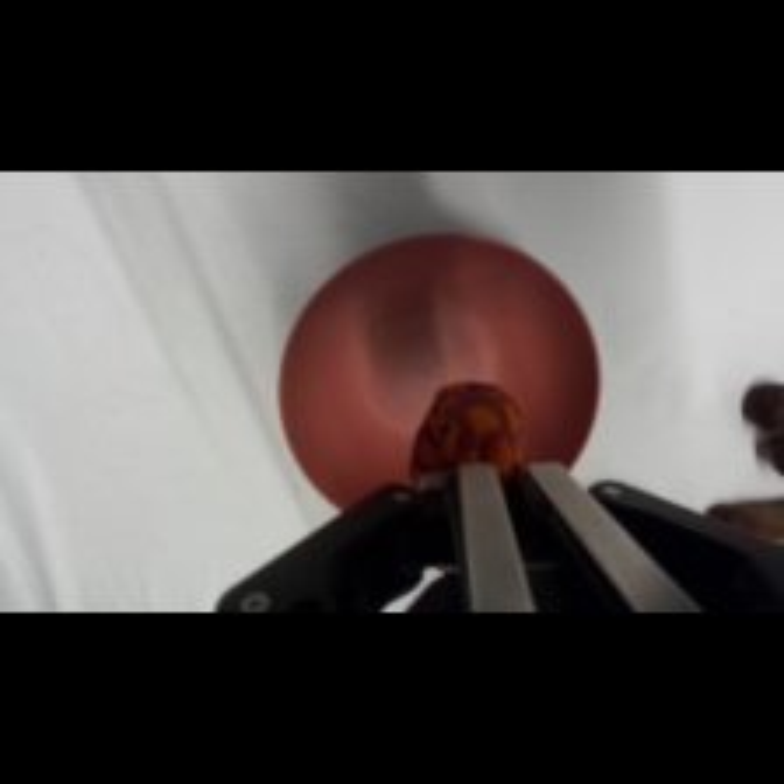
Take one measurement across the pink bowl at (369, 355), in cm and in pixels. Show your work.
True size ≈ 16.6 cm
Edge pixels: (281, 390), (591, 332)
Size in pixels = √((591 − 281)² + (390 − 332)²) = 315 px
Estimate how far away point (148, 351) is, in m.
0.28
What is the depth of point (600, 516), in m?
0.09
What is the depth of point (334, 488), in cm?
25.3
